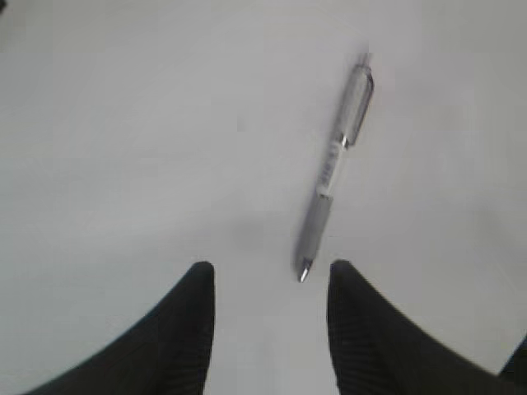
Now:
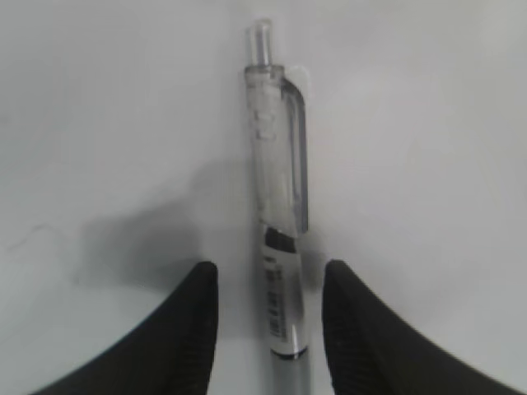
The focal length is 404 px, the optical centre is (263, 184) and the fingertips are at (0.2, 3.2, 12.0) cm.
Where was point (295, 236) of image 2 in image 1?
[349, 141]
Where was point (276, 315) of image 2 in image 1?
[327, 175]
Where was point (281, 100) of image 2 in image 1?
[365, 81]
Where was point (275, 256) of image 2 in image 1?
[338, 145]
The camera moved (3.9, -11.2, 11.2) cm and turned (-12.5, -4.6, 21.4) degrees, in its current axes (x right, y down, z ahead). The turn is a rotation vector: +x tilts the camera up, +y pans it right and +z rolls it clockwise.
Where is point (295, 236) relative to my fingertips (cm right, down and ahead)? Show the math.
Match in image 1: (349, 141)
Lens distortion: small
Corrected for the turn = (349, 141) rotated by (12.5, 4.6, -21.4) degrees = (348, 11)
Shift in y = 11 − 236 = -225 px
Pixels from centre = 11 − 184 = -173 px
Depth = (focal length × move down − pixels from centre × move ahead) / shift = (404 × (-11.2) − (-173) × 11.2) / (-225) = (-4524.8 − (-1937.6)) / (-225) = -2587.2 / (-225) = 11.5 cm
Right of the camera = (x − centre x) × depth / focal length = (295 − 263) × 11.5 / 404 = 0.9 cm
Down from the camera = (y − centre y) × depth / focal length = (236 − 184) × 11.5 / 404 = 1.5 cm
Offset = (right, down, depth) − fingertips = (0.9, 1.5, 11.5) − (0.2, 3.2, 12.0) = (0.7, -1.7, -0.5) cm
Between the fingers? maybe
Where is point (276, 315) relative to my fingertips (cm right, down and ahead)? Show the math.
Match in image 1: (327, 175)
Lens distortion: small
Corrected for the turn = (327, 175) rotated by (12.5, 4.6, -21.4) degrees = (338, 56)
Shift in y = 56 − 315 = -259 px
Pixels from centre = 56 − 184 = -128 px
Depth = (focal length × move down − pixels from centre × move ahead) / shift = (404 × (-11.2) − (-128) × 11.2) / (-259) = (-4524.8 − (-1433.6)) / (-259) = -3091.2 / (-259) = 11.9 cm
Right of the camera = (x − centre x) × depth / focal length = (276 − 263) × 11.9 / 404 = 0.4 cm
Down from the camera = (y − centre y) × depth / focal length = (315 − 184) × 11.9 / 404 = 3.9 cm
Offset = (right, down, depth) − fingertips = (0.4, 3.9, 11.9) − (0.2, 3.2, 12.0) = (0.2, 0.7, -0.1) cm
Between the fingers? yes
